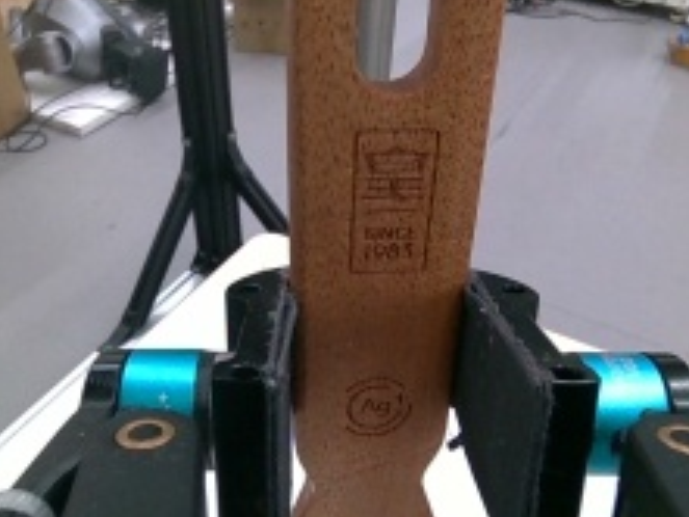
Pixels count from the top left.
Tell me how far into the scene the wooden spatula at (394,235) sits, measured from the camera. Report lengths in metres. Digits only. 0.084
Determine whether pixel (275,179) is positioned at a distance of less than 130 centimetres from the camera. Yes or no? no
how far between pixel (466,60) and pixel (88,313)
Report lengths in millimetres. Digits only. 1520
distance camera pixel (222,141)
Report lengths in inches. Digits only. 55.2
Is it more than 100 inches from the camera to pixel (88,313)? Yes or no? no
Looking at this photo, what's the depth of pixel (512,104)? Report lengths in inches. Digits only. 94.5
